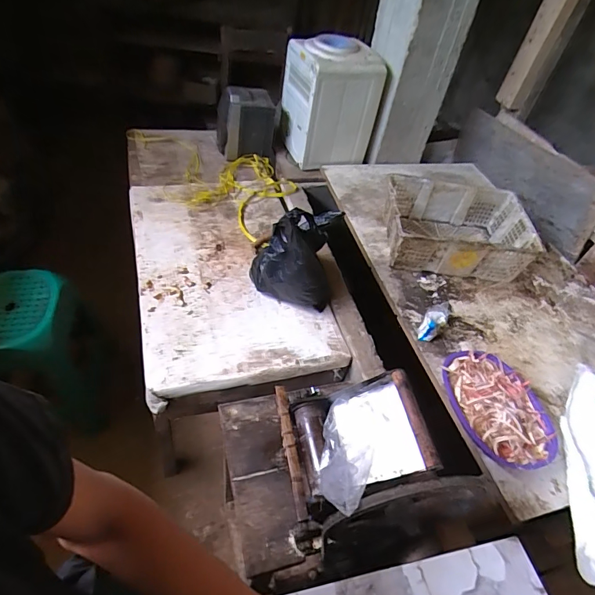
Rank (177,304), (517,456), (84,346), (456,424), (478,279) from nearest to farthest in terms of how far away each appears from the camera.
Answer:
(517,456)
(456,424)
(177,304)
(478,279)
(84,346)

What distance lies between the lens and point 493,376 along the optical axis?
1017 mm

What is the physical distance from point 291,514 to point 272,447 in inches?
5.60

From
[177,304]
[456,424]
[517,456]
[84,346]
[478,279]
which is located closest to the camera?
[517,456]

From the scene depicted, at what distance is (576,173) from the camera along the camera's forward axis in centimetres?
142.5

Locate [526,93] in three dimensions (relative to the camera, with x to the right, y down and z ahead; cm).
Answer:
(95.5, -84.9, 170.2)

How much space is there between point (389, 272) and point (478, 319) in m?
0.309

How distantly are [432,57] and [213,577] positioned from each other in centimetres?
176.5

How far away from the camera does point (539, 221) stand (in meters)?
1.677

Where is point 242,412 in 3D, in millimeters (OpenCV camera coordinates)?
(-131, 270, 963)

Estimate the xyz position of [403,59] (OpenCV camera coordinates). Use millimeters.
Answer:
(401, -901, 1546)

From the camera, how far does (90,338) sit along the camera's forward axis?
1558 mm

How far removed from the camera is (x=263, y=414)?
0.963m

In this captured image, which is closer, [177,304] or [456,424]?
[456,424]

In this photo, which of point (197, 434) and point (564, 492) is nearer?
point (564, 492)

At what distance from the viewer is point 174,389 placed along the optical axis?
3.314ft

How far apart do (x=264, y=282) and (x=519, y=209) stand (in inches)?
36.97

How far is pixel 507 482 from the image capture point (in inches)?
36.21

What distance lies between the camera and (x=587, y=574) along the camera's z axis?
0.794 metres

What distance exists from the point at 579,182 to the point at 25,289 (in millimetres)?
1848

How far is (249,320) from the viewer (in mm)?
1180

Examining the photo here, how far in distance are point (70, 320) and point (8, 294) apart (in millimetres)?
356

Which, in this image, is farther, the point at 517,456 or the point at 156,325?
the point at 156,325
